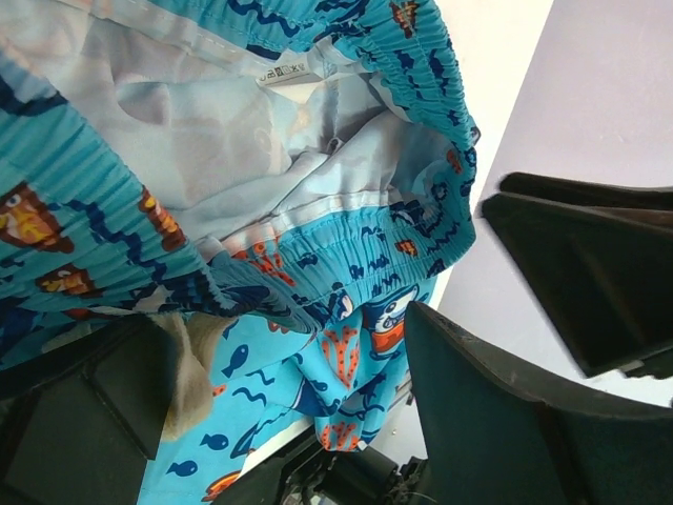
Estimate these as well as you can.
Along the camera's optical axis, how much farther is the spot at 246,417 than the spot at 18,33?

Around 0.123 meters

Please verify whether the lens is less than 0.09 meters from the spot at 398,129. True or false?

False

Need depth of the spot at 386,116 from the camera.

Around 0.229 meters

